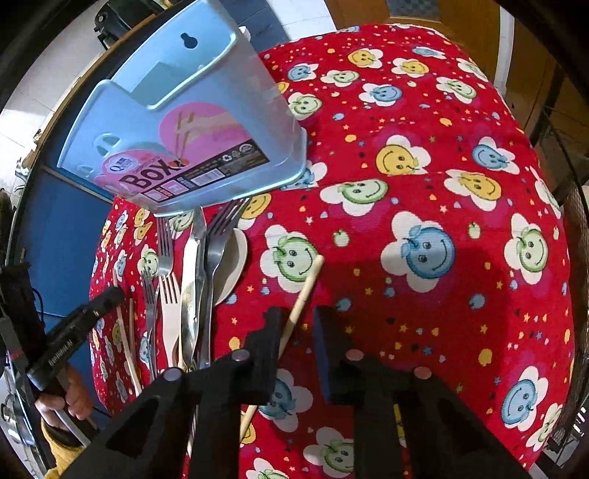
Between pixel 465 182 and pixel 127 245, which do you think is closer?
pixel 465 182

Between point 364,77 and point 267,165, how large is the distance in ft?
0.470

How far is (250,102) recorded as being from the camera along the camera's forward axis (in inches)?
3.88

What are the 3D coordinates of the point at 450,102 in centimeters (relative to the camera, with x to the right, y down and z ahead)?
(12.6, -12.4, 11.9)

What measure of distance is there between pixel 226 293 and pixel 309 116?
0.164 meters

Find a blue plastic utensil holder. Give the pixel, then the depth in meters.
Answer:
[191, 122], 0.098 meters

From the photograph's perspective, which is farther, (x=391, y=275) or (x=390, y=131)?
(x=390, y=131)

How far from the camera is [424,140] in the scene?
0.125 meters

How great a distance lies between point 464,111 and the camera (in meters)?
0.113

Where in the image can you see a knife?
[193, 265]

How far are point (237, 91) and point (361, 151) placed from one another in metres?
0.094

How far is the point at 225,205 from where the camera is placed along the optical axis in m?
0.170

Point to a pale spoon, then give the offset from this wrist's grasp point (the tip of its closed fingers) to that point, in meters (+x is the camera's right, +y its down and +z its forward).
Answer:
(234, 258), offset (-0.041, -0.035, 0.016)

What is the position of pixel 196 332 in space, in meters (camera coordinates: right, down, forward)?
(-0.069, 0.053, 0.140)

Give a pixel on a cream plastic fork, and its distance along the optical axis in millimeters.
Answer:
[170, 306], 160 millimeters

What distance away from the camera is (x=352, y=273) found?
117 mm

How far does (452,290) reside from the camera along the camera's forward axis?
0.305ft

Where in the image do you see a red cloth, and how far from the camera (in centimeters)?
[423,184], 10.9 centimeters

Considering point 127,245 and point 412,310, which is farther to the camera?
point 127,245

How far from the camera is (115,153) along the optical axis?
103 mm

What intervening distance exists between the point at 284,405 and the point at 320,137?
0.193 meters

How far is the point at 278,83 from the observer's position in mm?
202
